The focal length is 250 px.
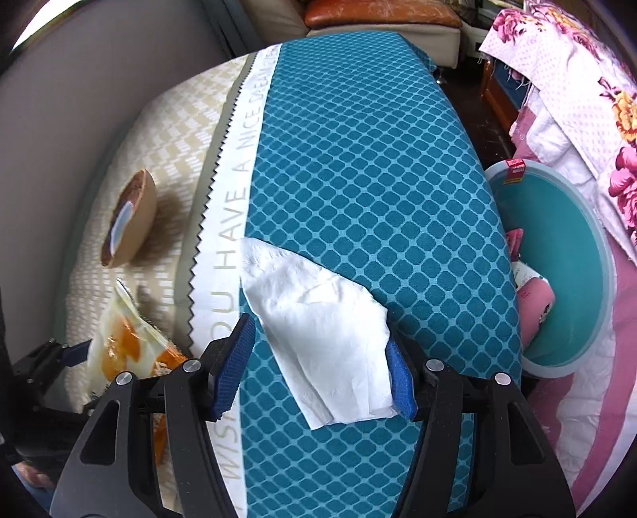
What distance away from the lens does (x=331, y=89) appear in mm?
210

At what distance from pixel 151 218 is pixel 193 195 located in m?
0.04

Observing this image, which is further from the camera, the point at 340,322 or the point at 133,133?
the point at 133,133

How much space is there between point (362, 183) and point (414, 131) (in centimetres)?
6.9

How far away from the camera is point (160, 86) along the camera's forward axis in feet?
1.60

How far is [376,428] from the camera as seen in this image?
0.11m

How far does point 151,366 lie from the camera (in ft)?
0.41

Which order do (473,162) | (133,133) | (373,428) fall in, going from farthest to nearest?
(133,133), (473,162), (373,428)

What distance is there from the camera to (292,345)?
13.0 cm

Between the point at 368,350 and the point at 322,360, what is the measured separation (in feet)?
0.09

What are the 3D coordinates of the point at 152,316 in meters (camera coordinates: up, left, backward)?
(-0.049, 0.133, -0.166)

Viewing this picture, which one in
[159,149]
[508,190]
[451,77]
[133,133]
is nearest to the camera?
[508,190]

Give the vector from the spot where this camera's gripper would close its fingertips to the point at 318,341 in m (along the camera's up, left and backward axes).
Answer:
(-0.009, -0.001, 0.002)

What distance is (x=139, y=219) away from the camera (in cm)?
15.8

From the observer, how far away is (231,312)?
0.495 ft

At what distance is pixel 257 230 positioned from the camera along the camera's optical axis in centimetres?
16.7

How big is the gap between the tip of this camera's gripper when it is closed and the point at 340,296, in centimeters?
2.1

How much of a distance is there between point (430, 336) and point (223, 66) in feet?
1.57

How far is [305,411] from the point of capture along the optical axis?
117mm

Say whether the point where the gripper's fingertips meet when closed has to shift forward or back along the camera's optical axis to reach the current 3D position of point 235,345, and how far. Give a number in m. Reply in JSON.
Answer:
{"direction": "back", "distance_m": 0.039}

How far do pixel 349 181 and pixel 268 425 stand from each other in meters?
0.17

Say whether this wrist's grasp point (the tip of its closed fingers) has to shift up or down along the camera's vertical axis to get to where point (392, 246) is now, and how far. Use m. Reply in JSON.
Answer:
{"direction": "up", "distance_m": 0.043}

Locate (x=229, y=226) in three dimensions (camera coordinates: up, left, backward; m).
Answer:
(0.023, 0.063, -0.175)

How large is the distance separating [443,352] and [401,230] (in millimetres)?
76

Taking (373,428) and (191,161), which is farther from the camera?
(191,161)

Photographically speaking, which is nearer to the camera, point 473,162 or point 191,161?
point 473,162

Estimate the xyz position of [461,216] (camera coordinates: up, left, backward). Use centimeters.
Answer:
(2.6, -9.4, -13.6)
